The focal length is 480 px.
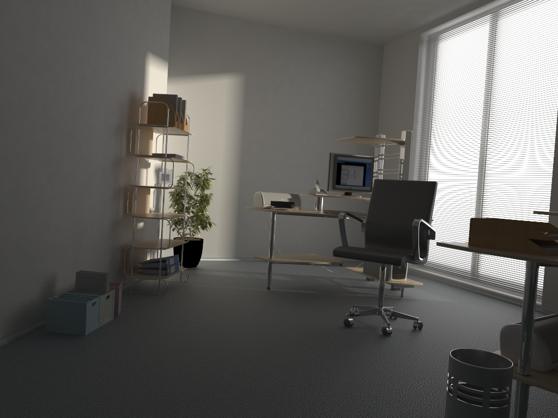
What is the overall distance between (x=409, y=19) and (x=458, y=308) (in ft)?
11.2

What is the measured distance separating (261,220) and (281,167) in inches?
28.4

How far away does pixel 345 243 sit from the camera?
3.48m

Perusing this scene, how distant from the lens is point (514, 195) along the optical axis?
4.72 metres

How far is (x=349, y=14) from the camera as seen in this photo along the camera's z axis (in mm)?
5587

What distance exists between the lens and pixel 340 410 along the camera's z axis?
204cm

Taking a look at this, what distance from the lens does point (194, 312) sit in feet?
11.4

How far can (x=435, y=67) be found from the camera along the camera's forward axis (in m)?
5.77

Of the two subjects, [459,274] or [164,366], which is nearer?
[164,366]

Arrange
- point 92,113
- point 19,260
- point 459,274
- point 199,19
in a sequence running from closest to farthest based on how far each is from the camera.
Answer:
point 19,260 → point 92,113 → point 459,274 → point 199,19

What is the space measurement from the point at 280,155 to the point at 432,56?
219 cm

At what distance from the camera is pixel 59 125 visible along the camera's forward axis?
3.02 metres

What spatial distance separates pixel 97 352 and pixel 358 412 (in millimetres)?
1398

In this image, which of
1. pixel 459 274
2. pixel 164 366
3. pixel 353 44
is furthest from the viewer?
pixel 353 44

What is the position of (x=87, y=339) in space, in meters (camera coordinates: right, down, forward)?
(-1.09, 0.74, 2.74)

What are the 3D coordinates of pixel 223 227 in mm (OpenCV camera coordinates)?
(-694, 227, 6007)

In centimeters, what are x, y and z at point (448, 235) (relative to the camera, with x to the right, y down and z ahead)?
(195, 31, 557)

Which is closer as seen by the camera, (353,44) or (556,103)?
(556,103)

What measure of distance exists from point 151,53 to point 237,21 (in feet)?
6.05

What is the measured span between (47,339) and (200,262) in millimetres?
3080

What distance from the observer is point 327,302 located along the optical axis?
13.3 ft

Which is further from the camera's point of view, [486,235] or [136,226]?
[136,226]

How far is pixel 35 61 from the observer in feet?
8.98
